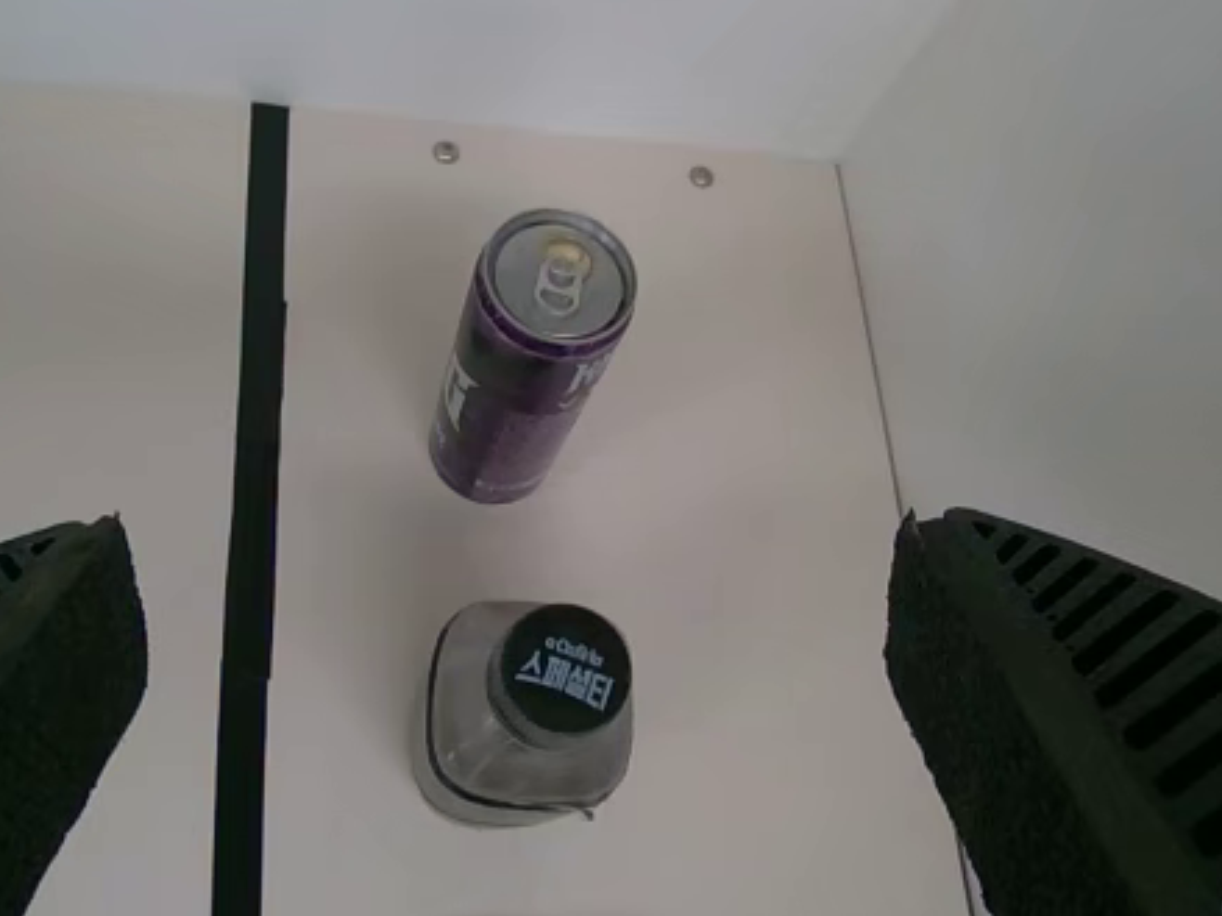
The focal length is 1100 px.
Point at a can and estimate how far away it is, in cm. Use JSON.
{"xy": [552, 288], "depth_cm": 37.4}
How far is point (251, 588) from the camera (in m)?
0.460
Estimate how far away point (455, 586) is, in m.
0.482
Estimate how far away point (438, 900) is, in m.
0.432
